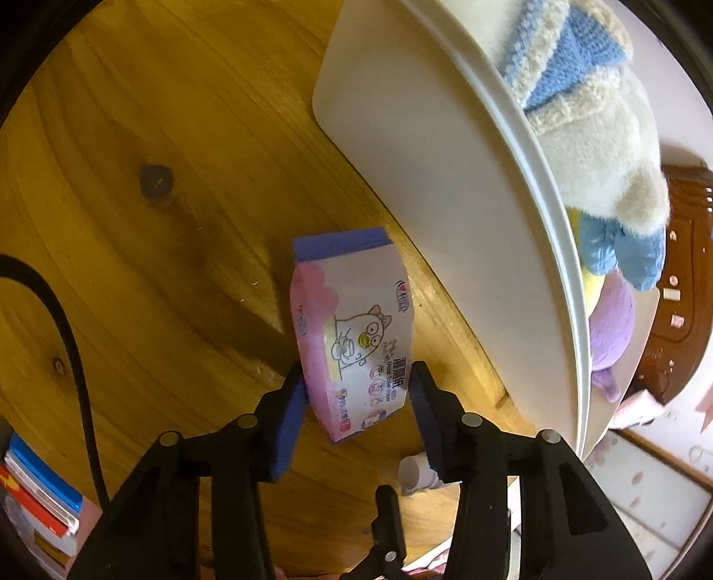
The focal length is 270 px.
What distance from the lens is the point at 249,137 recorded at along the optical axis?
0.337ft

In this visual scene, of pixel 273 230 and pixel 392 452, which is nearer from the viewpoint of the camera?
pixel 273 230

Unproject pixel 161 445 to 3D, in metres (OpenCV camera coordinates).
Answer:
(-0.061, 0.045, 0.060)

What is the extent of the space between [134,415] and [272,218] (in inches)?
5.44

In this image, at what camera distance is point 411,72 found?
0.199 ft

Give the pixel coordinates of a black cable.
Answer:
(72, 352)

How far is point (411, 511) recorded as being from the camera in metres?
0.219

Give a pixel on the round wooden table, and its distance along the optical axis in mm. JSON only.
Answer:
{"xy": [155, 223], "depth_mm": 97}

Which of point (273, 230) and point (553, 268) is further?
point (273, 230)

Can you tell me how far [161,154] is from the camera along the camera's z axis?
0.292 ft

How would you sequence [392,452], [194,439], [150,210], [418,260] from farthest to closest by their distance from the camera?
1. [392,452]
2. [418,260]
3. [150,210]
4. [194,439]

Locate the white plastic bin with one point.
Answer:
(445, 178)

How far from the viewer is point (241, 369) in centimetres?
12.7

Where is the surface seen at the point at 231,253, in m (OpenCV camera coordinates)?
(-0.057, -0.020, 0.114)

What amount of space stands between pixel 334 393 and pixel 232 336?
0.058m

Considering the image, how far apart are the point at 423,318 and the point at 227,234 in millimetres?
115

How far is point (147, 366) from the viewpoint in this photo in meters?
0.108

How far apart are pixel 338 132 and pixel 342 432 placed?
13.7 cm

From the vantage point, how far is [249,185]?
10.9cm

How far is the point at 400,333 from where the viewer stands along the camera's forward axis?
0.106 metres
